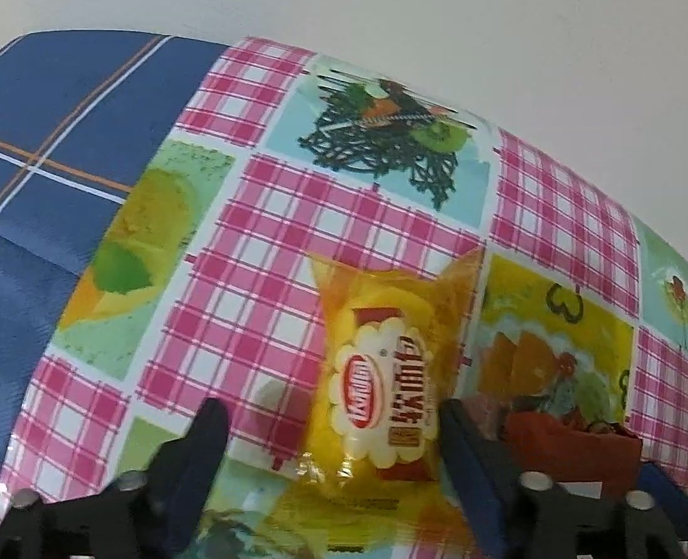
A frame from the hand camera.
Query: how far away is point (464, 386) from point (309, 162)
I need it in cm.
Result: 12.6
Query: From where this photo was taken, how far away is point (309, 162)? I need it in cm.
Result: 18.1
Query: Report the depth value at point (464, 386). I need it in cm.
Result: 15.8
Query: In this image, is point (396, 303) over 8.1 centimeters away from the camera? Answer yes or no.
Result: yes
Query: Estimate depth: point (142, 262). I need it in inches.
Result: 5.9
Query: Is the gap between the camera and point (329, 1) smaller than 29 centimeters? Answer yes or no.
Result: yes
